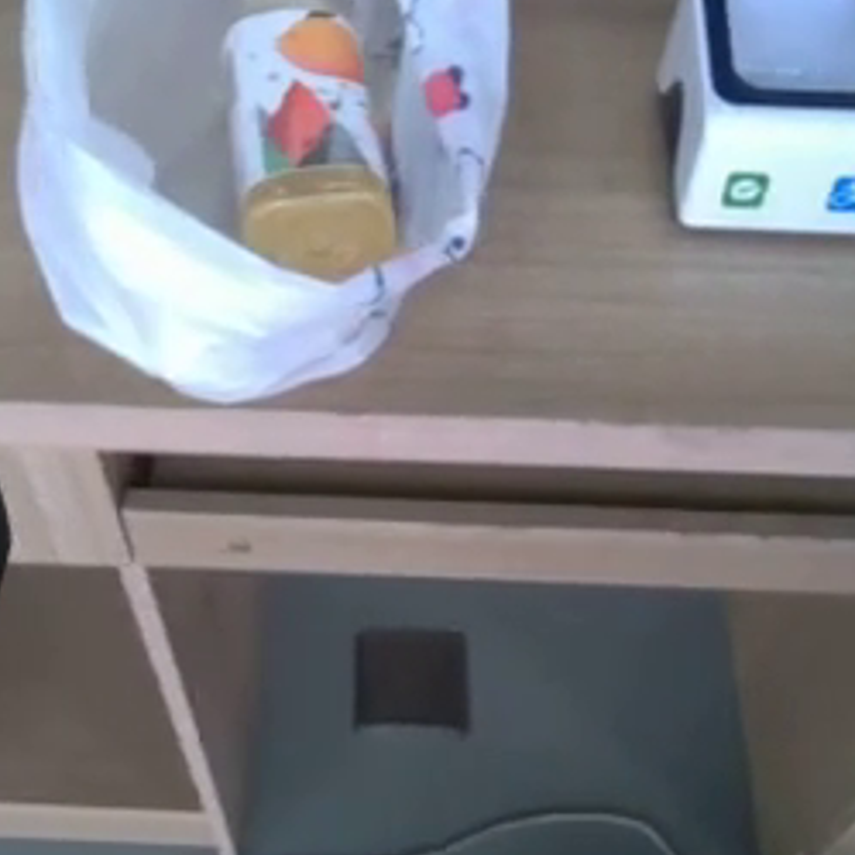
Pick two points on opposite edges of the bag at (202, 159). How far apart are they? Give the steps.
True size ≈ 18.6 cm
Edge pixels: (18, 159), (492, 159)
Size in the image = 492 - 18 = 474 px
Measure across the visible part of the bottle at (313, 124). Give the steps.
True size ≈ 5.6 cm
Edge pixels: (235, 131), (372, 119)
Size in the image = √((372 - 235)² + (131 - 119)²) = 138 px
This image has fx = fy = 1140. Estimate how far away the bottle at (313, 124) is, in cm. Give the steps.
Distance from the camera = focal length · true size / size in the image = 1140 · 5.6 / 138 = 46.3 cm
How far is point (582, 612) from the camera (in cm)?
122.8
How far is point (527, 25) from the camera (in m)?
0.601
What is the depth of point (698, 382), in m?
0.463
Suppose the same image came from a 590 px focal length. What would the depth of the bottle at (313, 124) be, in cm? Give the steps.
Distance from the camera = focal length · true size / size in the image = 590 · 5.6 / 138 = 23.9 cm
